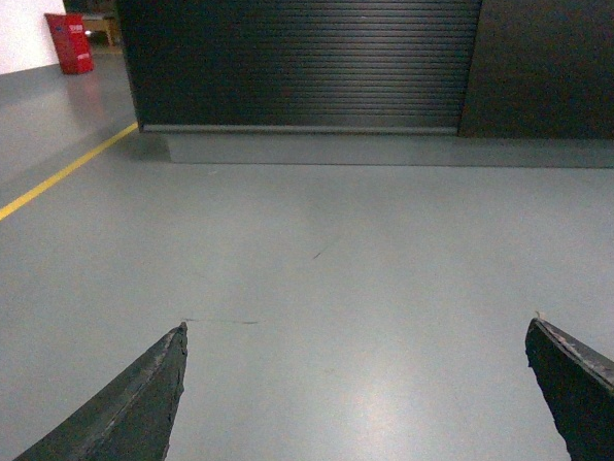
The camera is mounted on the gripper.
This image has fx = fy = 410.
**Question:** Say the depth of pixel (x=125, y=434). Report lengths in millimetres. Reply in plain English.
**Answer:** The distance between the lens and pixel (x=125, y=434) is 72mm.

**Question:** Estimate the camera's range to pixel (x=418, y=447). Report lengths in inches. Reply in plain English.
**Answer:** Looking through the camera, pixel (x=418, y=447) is about 27.1in away.

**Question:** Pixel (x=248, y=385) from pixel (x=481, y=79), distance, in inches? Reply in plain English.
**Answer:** The straight-line distance between pixel (x=248, y=385) and pixel (x=481, y=79) is 55.2in.

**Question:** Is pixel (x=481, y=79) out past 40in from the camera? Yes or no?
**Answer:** yes

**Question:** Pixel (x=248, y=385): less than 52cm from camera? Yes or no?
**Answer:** no

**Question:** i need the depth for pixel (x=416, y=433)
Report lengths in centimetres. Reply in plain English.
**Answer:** In camera coordinates, pixel (x=416, y=433) has a depth of 70.9cm.

